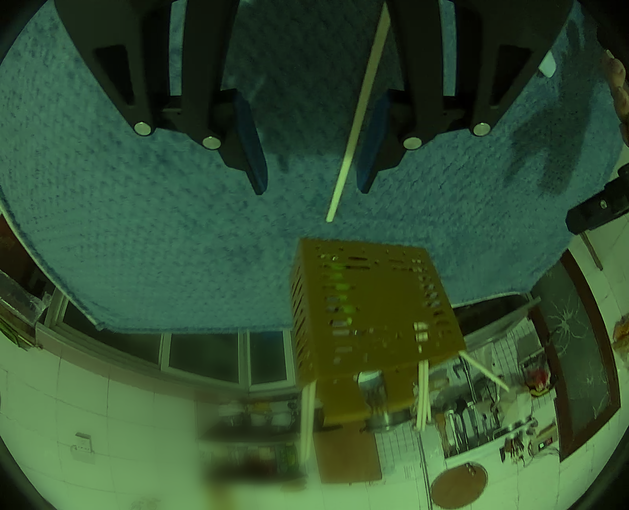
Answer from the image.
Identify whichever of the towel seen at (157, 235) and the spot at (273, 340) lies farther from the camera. spot at (273, 340)
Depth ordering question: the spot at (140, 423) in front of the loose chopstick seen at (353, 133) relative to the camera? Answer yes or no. No.
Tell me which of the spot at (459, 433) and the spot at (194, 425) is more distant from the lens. spot at (194, 425)
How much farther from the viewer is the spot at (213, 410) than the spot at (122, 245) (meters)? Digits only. 1.202
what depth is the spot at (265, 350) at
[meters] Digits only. 1.260
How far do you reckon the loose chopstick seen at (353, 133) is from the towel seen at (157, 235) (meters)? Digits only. 0.194
